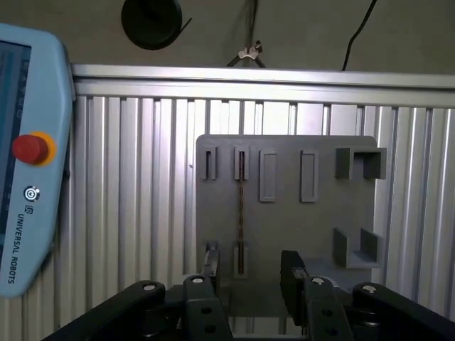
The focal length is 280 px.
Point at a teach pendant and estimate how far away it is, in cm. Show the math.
Location: (28, 178)
Endpoints: (37, 30), (37, 272)
Size in the image = 272 - 30 = 242 px
True size ≈ 26.2 cm
Depth = focal length * true size / size in the image = 280 * 26.2 / 242 = 30.3 cm
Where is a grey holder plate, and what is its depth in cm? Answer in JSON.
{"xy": [313, 227], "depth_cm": 32.6}
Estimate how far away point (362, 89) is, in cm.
32.5
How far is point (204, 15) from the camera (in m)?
1.103
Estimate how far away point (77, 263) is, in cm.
33.8
